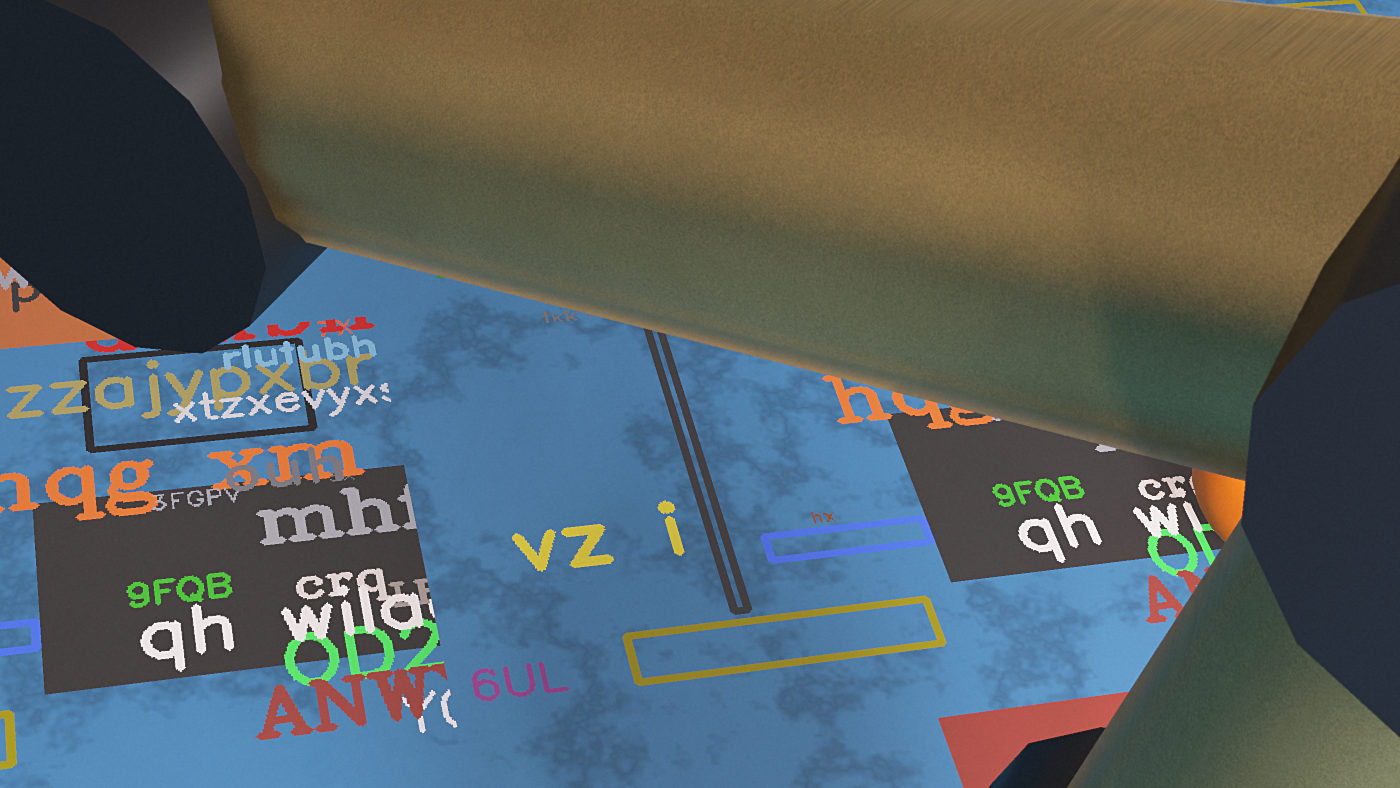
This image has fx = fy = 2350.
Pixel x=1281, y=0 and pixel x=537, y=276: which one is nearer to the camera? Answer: Pretty sure it's pixel x=537, y=276.
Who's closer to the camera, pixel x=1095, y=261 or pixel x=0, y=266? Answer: Pixel x=1095, y=261, by the look of it.
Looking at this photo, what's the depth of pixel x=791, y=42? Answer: Maybe 40.7 centimetres.
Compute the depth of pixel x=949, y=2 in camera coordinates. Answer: 39.7 centimetres from the camera.
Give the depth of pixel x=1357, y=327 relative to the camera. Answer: Approximately 29.5 centimetres.
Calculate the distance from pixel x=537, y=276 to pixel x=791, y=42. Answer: I'd say 8.3 centimetres.
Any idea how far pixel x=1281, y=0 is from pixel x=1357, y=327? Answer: Straight line: 79.2 centimetres.
